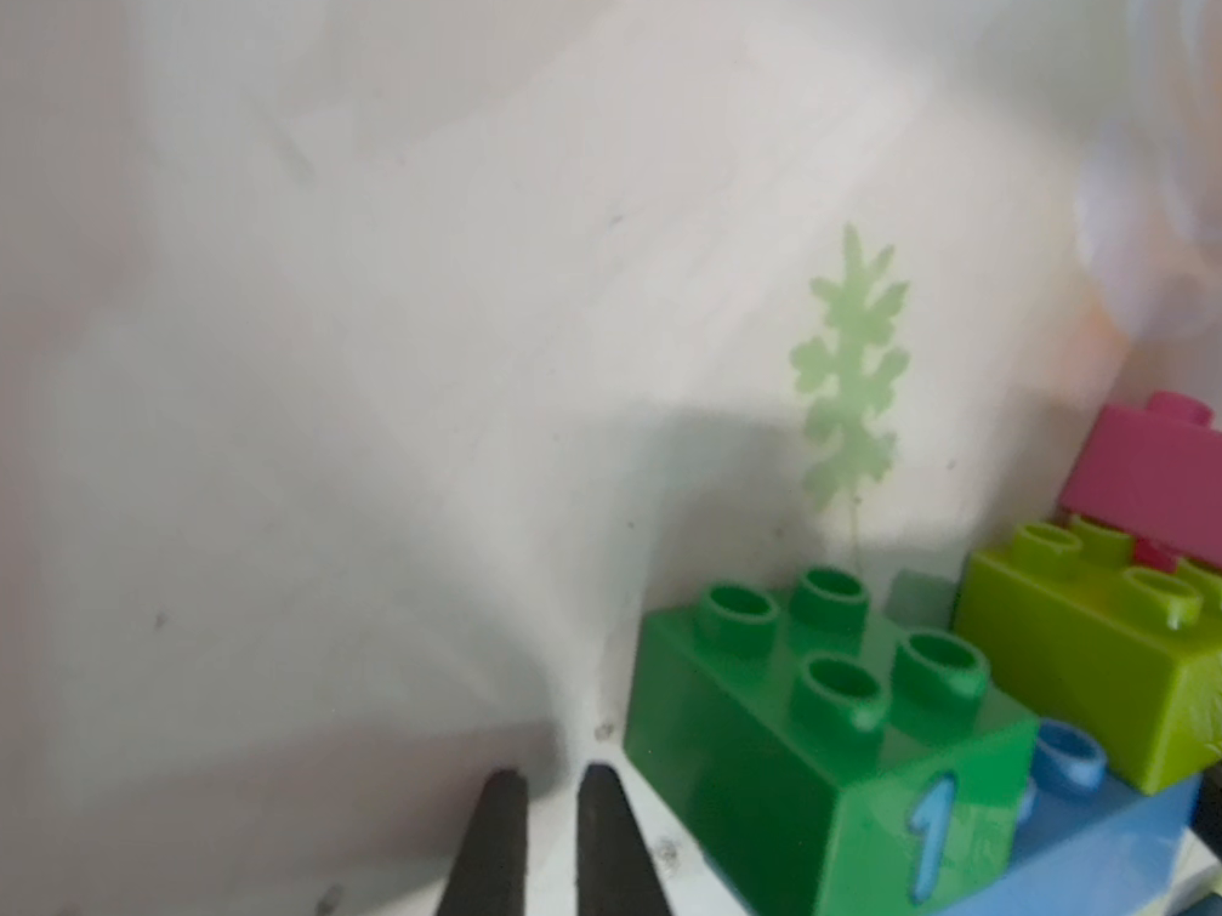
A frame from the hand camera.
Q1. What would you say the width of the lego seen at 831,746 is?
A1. 3.7 cm

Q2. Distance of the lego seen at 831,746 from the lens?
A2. 8.1 cm

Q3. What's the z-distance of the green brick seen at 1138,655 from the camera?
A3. 11.1 cm

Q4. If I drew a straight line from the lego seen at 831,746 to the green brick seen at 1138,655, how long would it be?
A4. 6.0 cm

